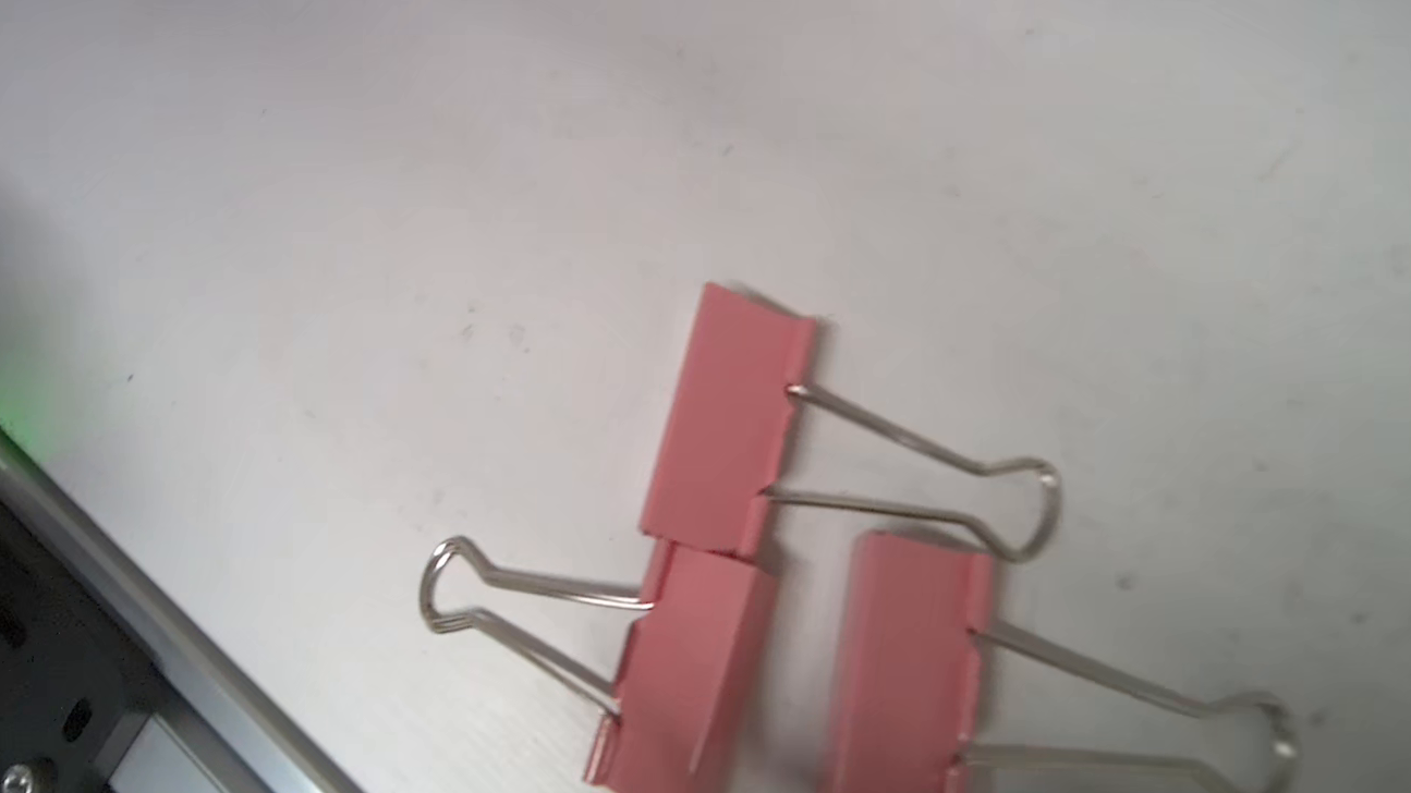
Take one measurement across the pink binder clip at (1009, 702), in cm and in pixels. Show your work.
Physical size ≈ 8.3 cm
Endpoints: (837, 673), (1298, 752)
Apparent size = √((1298 − 837)² + (752 − 673)²) = 468 px
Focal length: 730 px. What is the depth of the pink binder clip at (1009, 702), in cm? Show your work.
Distance from the camera = focal length × physical size / apparent size = 730 × 8.3 / 468 = 12.9 cm
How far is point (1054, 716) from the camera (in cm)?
14.3
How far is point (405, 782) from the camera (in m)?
0.173
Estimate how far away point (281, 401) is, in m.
0.197
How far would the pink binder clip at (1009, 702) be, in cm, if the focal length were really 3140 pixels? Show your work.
Distance from the camera = focal length × physical size / apparent size = 3140 × 8.3 / 468 = 55.7 cm
